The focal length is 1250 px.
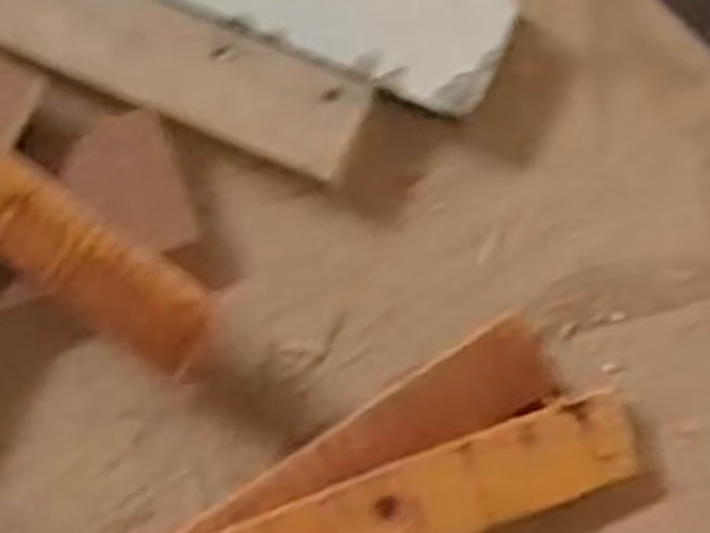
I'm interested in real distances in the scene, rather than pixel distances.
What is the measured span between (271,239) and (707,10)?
0.185 metres

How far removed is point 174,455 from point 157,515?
0.022 m

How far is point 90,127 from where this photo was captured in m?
0.458

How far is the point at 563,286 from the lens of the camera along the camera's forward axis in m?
0.456

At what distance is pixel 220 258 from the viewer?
46.8 centimetres

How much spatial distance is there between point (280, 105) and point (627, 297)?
144 millimetres

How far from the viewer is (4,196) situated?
43.4 centimetres

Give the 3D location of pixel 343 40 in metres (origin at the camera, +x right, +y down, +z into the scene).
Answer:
(-0.004, -0.084, 0.455)

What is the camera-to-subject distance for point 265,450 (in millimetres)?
461

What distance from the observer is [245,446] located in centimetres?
46.0

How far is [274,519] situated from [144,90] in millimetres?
161

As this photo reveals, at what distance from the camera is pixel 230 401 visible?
459 mm

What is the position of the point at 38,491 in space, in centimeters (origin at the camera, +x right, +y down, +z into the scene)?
(-11.7, 8.2, 45.9)

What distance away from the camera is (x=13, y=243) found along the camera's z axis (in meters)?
0.432

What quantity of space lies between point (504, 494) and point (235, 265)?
0.421 ft

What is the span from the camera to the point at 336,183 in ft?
1.480

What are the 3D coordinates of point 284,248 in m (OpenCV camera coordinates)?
(-0.027, -0.007, 0.471)

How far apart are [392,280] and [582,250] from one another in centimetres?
7.0
